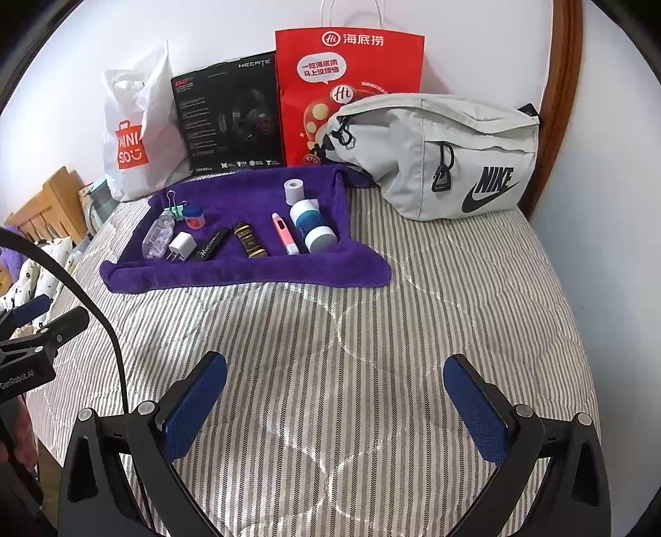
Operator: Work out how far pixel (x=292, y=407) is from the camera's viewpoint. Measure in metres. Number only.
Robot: 0.202
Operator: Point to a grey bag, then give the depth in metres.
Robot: (x=446, y=153), 0.269 meters
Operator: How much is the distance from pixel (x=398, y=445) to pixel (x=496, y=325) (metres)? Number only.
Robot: 0.174
